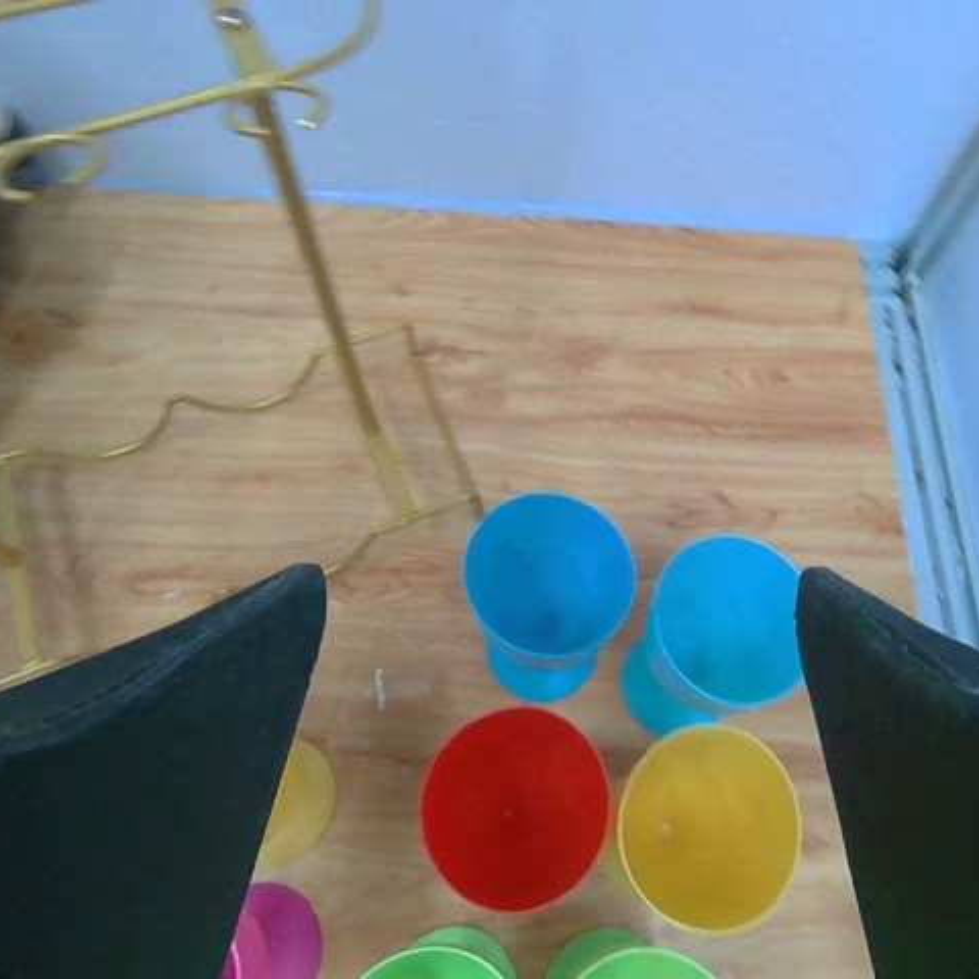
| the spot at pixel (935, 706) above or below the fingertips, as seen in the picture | below |
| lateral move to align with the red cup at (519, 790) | 28 millimetres to the left |
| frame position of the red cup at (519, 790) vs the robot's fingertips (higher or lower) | lower |
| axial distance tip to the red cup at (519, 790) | 52 millimetres |
